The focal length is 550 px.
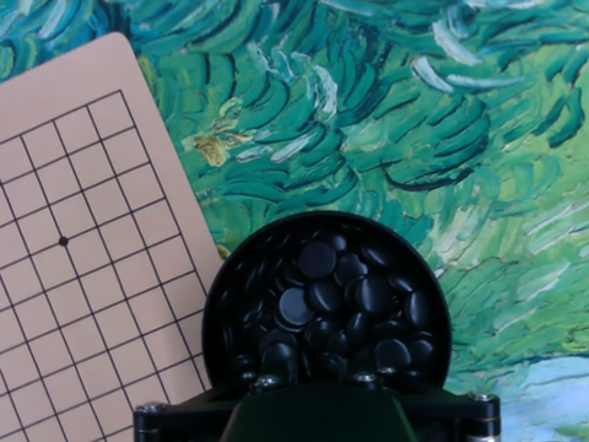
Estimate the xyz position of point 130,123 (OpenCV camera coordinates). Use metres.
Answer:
(-0.100, -0.059, 0.345)

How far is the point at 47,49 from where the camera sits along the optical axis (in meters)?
0.35

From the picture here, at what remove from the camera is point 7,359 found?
34.8 cm

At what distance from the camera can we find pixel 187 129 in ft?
1.12

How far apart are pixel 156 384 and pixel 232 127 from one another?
16.2 centimetres

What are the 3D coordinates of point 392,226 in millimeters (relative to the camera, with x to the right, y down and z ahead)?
(58, 3, 327)

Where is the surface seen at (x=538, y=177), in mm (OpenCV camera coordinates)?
(143, -26, 320)

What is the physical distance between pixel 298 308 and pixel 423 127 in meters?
0.13

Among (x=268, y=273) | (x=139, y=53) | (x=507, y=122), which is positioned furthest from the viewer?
(x=139, y=53)

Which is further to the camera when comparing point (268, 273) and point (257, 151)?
point (257, 151)

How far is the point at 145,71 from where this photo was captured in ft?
1.13

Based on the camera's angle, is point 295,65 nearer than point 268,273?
No

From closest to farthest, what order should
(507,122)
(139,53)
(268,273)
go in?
(268,273) → (507,122) → (139,53)

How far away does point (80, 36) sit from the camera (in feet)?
1.15

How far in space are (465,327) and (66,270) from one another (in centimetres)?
24.3

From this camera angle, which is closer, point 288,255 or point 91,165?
point 288,255

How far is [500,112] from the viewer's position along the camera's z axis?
323mm

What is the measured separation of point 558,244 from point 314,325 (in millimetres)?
151

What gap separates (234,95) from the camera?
13.39 inches

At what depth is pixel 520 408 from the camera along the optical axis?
31.6cm

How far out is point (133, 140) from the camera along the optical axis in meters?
0.34

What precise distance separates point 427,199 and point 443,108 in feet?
0.18

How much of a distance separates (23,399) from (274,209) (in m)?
0.19
